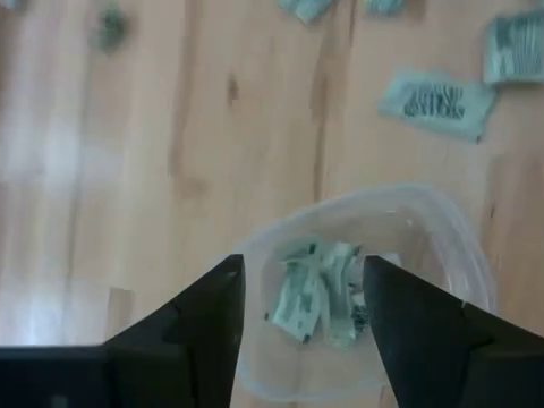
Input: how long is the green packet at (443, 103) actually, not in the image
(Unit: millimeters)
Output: About 58mm
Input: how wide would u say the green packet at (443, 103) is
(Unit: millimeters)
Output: About 33mm
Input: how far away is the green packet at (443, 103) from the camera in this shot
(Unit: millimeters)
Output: About 215mm
